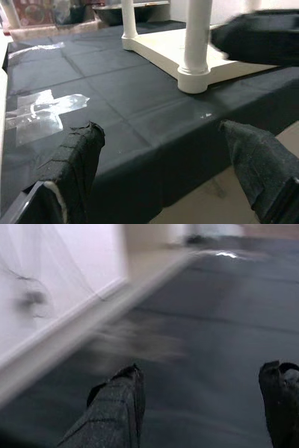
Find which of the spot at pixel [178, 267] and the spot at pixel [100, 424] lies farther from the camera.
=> spot at pixel [178, 267]
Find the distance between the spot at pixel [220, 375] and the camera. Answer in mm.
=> 294
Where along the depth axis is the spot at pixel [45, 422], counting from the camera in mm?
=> 260
